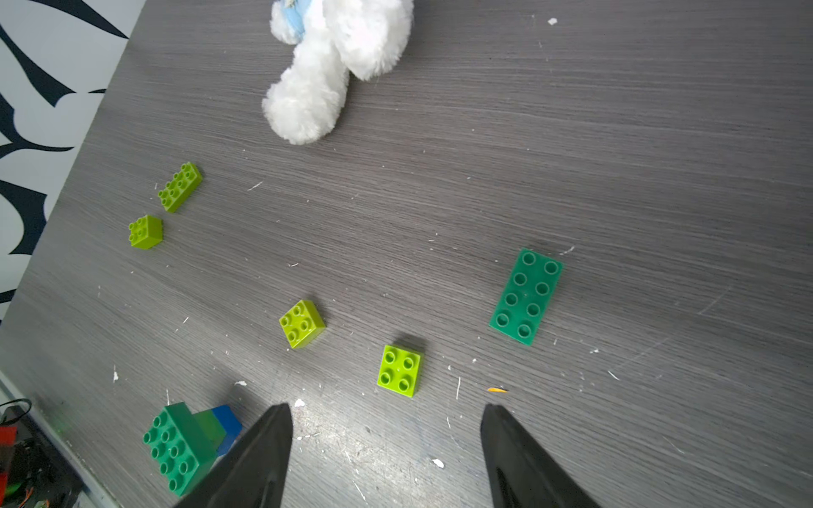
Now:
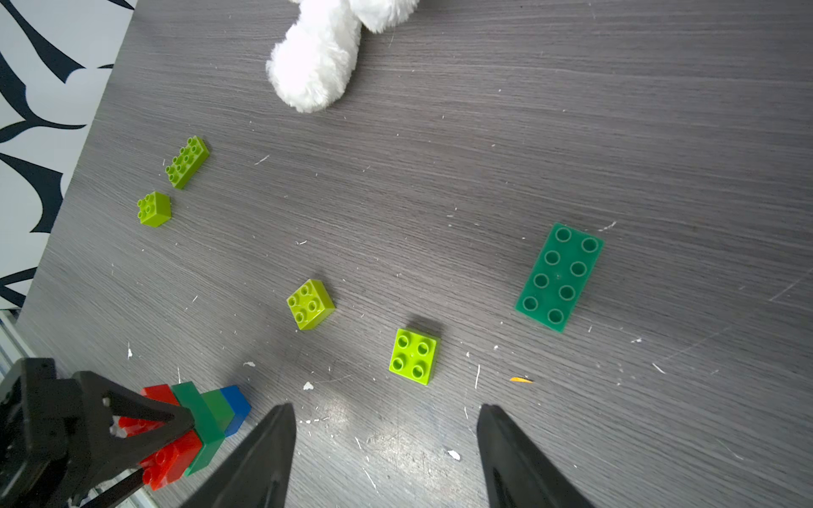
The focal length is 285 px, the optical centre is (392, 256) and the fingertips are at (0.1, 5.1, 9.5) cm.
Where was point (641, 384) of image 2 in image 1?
[599, 390]
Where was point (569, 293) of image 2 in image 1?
[535, 310]
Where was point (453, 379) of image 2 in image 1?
[436, 392]
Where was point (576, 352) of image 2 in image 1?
[543, 362]
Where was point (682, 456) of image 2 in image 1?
[635, 453]
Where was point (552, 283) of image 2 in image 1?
[521, 301]
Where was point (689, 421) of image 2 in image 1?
[639, 421]
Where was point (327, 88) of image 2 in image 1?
[318, 124]
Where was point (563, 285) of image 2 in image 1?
[530, 304]
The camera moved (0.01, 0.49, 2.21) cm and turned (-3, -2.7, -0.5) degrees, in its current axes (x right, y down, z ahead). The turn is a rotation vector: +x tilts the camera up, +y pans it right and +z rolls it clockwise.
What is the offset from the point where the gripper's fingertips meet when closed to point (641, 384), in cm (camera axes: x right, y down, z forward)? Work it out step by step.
Match in image 1: (599, 390)
Lens distortion: small
Without the rotation = (599, 390) rotated by (3, 2.7, 0.5) degrees = (614, 378)
Shift in x = 614 - 641 = -27 px
Pixels from centre = 614 - 392 = 222 px
Depth = (focal length * move right - pixels from centre * move ahead) / shift = (285 * 0.01 - 222 * 2.21) / (-27) = (2.85 - 490.62) / (-27) = -487.77 / (-27) = 18.1 cm
Right of the camera ~ 15.9 cm
Down from the camera ~ 7.6 cm
Offset = (right, down, depth) - fingertips = (15.9, 7.6, 18.1) - (0.1, 5.1, 9.5) = (15.8, 2.5, 8.6) cm
Is that point where the fingertips would close? no
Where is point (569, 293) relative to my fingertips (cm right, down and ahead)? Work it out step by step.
Match in image 1: (535, 310)
Lens distortion: small
Without the rotation = (535, 310) rotated by (3, 2.7, 0.5) degrees = (550, 297)
Shift in x = 550 - 569 = -19 px
Pixels from centre = 550 - 392 = 158 px
Depth = (focal length * move right - pixels from centre * move ahead) / shift = (285 * 0.01 - 158 * 2.21) / (-19) = (2.85 - 349.18) / (-19) = -346.33 / (-19) = 18.2 cm
Right of the camera ~ 11.3 cm
Down from the camera ~ 2.2 cm
Offset = (right, down, depth) - fingertips = (11.3, 2.2, 18.2) - (0.1, 5.1, 9.5) = (11.2, -2.9, 8.7) cm
Is that point where the fingertips would close? no
